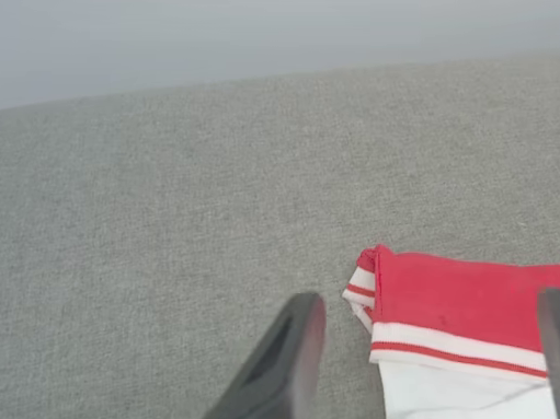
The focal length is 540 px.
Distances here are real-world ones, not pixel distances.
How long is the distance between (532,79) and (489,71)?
3.3cm

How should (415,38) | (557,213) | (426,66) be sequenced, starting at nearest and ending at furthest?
(557,213) → (426,66) → (415,38)

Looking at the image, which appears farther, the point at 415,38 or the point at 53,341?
the point at 415,38

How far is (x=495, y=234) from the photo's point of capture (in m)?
0.29

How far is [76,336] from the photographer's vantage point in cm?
30.3

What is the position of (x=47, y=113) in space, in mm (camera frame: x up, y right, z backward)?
(68, -158, -433)

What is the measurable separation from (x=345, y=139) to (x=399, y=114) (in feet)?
0.15

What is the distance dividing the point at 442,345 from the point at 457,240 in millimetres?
77

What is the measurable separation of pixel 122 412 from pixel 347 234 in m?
0.14

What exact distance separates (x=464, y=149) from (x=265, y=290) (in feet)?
0.51

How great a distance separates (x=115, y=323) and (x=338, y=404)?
12.3 cm

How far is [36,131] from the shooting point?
1.386ft

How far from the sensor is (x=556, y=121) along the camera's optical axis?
34.1 centimetres

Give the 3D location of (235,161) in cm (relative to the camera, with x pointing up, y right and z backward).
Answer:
(3.1, -2.7, -36.6)

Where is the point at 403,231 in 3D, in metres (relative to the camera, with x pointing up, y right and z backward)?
(-0.012, 0.069, -0.300)

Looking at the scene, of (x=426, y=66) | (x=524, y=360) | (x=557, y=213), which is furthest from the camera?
(x=426, y=66)

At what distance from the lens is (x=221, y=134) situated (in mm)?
387

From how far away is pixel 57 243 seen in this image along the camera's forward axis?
34.8 centimetres

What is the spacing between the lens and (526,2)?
0.61 m

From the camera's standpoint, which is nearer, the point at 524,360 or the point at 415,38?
the point at 524,360

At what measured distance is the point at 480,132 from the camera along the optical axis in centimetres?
34.5

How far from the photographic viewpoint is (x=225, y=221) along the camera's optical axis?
0.33 m

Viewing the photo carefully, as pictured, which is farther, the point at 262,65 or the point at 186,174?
the point at 262,65
